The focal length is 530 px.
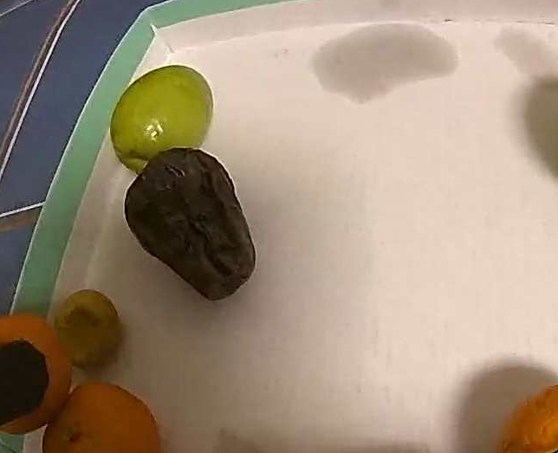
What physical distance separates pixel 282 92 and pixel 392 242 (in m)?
0.09

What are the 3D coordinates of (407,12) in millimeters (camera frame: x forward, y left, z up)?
(225, -52, 100)

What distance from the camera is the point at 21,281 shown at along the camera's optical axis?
7.06 inches

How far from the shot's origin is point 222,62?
0.25 metres

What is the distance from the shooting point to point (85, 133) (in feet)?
0.71

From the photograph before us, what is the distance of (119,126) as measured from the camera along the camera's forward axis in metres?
0.20

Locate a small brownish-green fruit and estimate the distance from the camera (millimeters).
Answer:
(89,326), 172 millimeters

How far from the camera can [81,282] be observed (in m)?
0.20

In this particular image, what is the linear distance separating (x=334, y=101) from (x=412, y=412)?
12.7cm

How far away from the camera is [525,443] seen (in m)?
0.10

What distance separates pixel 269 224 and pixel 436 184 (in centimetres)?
5.9

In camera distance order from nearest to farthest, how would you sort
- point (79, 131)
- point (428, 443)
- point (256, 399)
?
point (428, 443)
point (256, 399)
point (79, 131)

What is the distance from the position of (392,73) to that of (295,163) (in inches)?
2.24

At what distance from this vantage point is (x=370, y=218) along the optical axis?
0.18 metres

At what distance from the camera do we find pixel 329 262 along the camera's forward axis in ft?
0.57

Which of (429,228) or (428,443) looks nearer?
(428,443)

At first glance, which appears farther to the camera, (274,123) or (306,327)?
(274,123)

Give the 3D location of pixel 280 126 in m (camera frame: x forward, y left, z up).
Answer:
(0.212, 0.001, 0.040)
